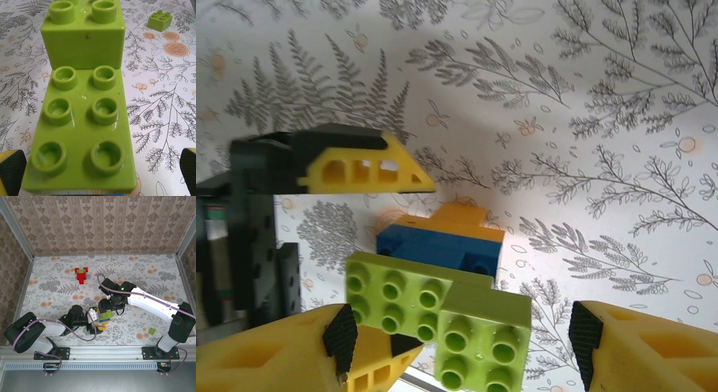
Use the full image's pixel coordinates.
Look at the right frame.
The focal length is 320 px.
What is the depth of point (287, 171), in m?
0.124
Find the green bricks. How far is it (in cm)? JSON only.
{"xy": [441, 314], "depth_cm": 11.0}
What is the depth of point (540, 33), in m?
0.194
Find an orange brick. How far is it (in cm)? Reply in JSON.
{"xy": [458, 219], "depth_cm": 20.2}
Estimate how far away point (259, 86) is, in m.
0.244
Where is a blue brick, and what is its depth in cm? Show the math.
Location: (437, 249)
Endpoints: (377, 236), (498, 261)
Apparent size = sqrt((498 - 377)^2 + (261 - 236)^2) = 124 px
Actual size ≈ 6.2 cm
Depth = focal length * actual size / apparent size = 320 * 6.2 / 124 = 16.0 cm
